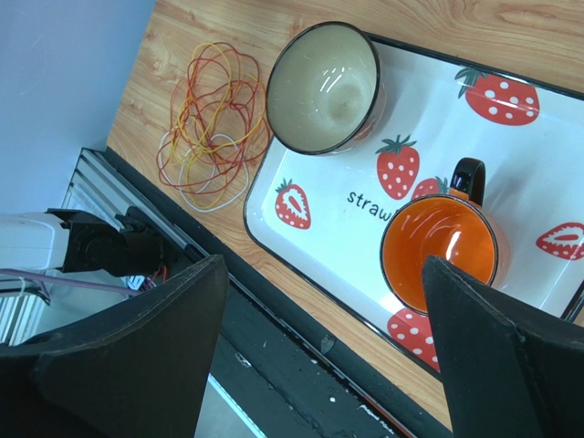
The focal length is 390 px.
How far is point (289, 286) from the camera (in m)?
0.467
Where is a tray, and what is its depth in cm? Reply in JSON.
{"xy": [574, 155], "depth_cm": 31.8}
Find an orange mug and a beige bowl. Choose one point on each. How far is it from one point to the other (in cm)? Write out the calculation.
Orange mug: at (442, 227), depth ~ 35.4 cm
Beige bowl: at (326, 93), depth ~ 43.0 cm
Difference across the image ~ 17.8 cm
Depth difference = 43.0 - 35.4 = 7.6 cm
Total distance = sqrt(difference across the image**2 + depth difference**2) = sqrt(17.8**2 + 7.6**2) = 19.4 cm
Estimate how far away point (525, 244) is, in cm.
33.3
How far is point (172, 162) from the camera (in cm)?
60.0
